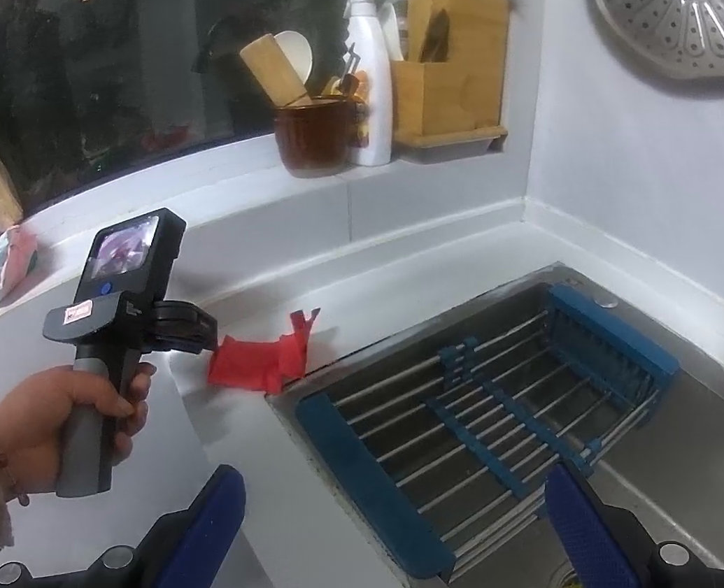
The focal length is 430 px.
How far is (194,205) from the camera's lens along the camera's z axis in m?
0.48

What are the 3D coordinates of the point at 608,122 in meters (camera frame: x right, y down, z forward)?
(0.345, -0.262, 0.512)

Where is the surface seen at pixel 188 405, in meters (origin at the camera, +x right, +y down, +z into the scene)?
(-0.169, 0.103, 0.381)

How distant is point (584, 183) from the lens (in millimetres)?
588

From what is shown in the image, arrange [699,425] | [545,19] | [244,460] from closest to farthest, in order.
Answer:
[244,460] < [699,425] < [545,19]

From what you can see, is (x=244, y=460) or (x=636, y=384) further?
(x=636, y=384)

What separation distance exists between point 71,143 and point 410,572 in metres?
0.60

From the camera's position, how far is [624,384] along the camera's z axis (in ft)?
1.45

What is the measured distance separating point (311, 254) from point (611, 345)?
1.252 ft

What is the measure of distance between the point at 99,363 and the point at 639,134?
655 mm

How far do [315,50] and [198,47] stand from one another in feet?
0.55

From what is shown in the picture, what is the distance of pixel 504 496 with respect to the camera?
36.3cm

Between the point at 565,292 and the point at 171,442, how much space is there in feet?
1.85

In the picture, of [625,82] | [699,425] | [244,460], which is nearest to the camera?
[244,460]

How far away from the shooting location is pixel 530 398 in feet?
1.54

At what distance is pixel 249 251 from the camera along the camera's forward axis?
1.572ft

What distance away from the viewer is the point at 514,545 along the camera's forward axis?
43.2 centimetres

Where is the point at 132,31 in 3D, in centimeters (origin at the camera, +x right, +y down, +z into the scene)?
(-29.7, -34.6, 41.9)

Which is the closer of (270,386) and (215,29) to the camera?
(270,386)

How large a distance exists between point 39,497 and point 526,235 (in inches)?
32.89

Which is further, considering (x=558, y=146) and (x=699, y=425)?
(x=558, y=146)

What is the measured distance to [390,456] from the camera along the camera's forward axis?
414mm

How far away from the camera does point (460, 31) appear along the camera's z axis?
18.77 inches
